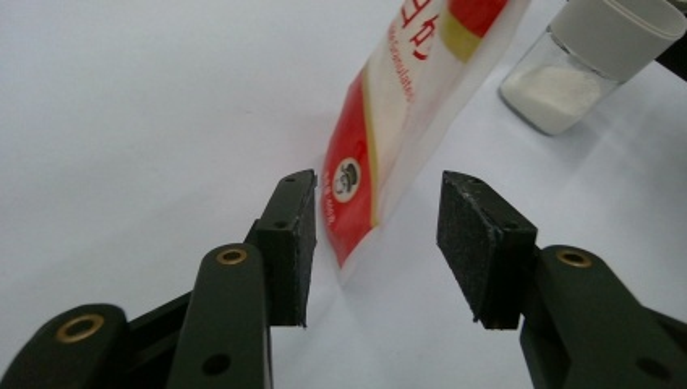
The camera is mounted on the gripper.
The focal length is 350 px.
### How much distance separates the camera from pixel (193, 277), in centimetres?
16.8

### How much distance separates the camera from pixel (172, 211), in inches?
7.1

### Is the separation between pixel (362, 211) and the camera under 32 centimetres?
yes

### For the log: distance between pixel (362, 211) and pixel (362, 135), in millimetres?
38

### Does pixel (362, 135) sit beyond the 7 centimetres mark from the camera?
yes

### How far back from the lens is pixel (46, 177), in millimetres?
173

